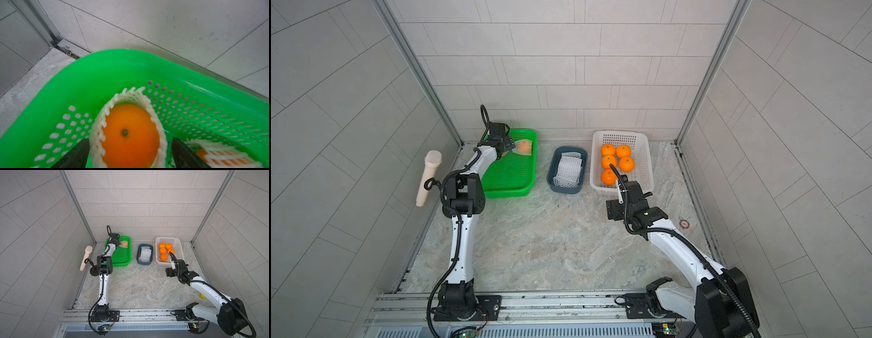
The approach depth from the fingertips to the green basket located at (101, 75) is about 0.019 metres.
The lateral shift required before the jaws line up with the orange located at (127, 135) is 0.003 metres to the left.
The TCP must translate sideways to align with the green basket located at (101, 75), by 0.027 metres to the left.
